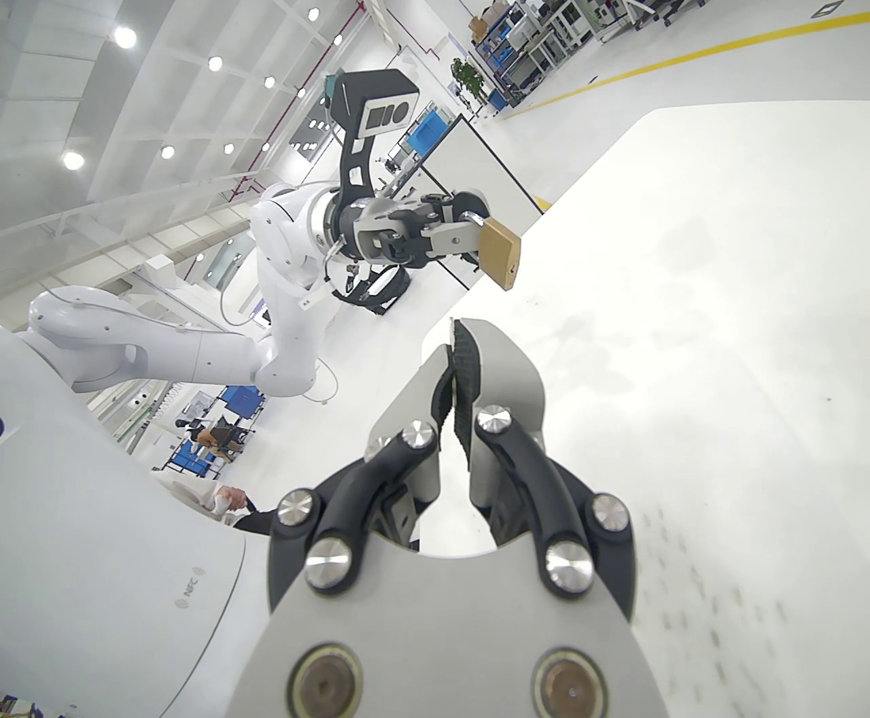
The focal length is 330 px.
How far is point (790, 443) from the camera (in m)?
0.169
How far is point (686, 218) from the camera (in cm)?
33.7
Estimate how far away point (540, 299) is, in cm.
46.0
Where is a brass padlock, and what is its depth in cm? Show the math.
Pixel: (499, 245)
Opposite edges: (496, 282), (502, 224)
Size in pixels = sqrt((502 - 496)**2 + (282 - 224)**2) = 58 px
Physical size ~ 4.2 cm
Distance = focal length * physical size / size in pixels = 330 * 4.2 / 58 = 23.9 cm
